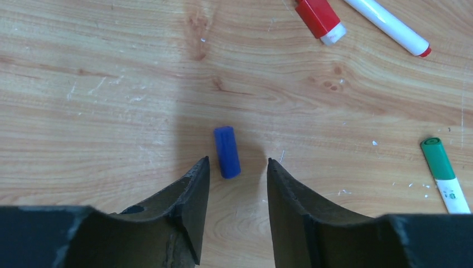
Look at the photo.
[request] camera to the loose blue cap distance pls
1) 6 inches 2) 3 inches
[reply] 1)
